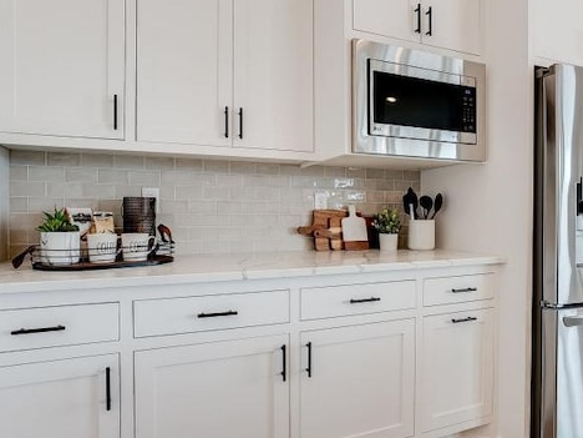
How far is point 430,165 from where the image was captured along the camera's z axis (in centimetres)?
229

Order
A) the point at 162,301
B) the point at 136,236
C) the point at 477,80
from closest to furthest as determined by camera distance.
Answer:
the point at 162,301 → the point at 136,236 → the point at 477,80

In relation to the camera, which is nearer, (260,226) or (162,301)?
(162,301)

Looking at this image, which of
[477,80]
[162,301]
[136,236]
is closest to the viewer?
[162,301]

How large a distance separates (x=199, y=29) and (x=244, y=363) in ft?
4.60

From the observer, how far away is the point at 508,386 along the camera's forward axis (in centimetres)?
193

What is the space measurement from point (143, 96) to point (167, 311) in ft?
2.92

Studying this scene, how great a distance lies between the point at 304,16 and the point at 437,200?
124 cm

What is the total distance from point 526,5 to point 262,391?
2.08 m

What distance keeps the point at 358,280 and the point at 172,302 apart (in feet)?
2.45

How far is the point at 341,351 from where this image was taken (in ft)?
5.46

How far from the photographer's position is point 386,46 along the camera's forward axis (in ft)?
6.02

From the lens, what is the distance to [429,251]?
2.22 metres

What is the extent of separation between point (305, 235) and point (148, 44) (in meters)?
1.21

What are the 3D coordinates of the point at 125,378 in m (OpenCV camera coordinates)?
(-0.55, 0.53, 1.36)

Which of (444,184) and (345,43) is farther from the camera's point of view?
(444,184)

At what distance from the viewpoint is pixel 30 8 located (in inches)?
60.1

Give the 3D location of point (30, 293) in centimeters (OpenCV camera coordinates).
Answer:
(-80, 23, 125)

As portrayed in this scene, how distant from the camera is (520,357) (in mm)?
1878

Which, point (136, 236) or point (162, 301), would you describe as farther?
point (136, 236)

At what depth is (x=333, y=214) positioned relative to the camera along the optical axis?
2.27 meters

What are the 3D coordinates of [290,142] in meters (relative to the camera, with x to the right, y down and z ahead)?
(0.00, -0.37, 1.92)

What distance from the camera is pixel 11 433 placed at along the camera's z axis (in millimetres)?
1274
